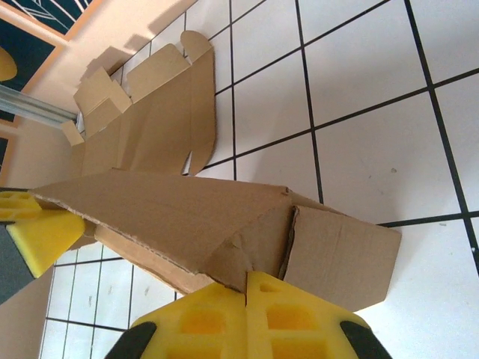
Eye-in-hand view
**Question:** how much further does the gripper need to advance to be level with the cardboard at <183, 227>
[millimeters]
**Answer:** about 10 mm

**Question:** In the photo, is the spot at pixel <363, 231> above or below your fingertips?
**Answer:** above

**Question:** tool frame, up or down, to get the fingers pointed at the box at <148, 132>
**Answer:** down

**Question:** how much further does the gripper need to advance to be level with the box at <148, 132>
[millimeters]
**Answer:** about 396 mm

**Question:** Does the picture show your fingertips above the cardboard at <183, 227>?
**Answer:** no

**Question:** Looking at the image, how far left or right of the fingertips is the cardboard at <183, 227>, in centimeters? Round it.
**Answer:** 2 cm to the left

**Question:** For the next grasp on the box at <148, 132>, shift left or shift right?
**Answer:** left

